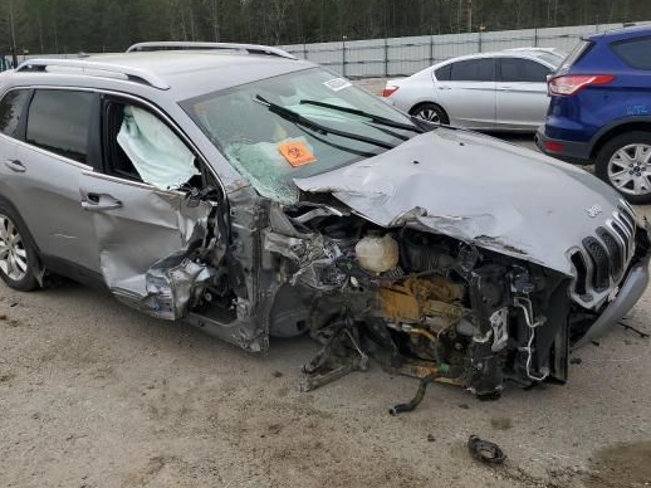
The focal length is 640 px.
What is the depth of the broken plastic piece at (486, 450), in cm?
275.8
